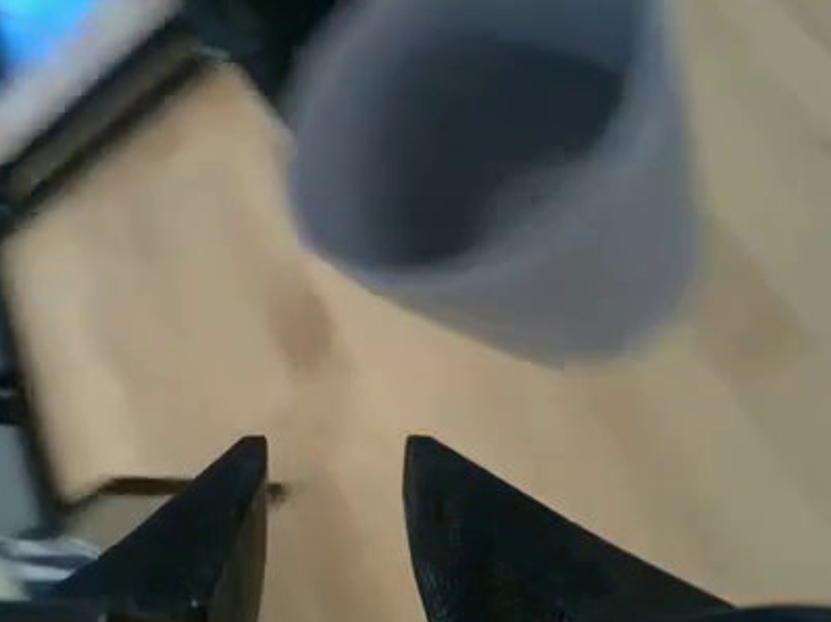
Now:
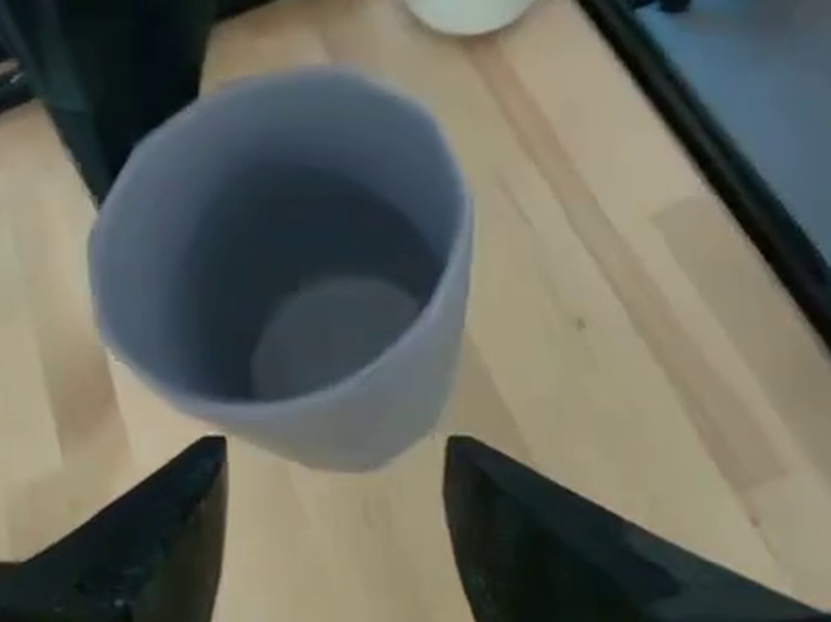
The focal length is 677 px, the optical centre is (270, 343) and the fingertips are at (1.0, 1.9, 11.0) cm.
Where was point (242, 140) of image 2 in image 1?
[431, 20]
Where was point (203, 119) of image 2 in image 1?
[391, 11]
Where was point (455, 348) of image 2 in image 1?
[685, 201]
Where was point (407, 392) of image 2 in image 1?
[623, 246]
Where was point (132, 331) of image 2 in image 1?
[330, 227]
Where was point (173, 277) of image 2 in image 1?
[364, 178]
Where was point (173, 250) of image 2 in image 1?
[360, 153]
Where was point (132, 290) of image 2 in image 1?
[330, 192]
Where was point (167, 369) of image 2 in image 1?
[361, 247]
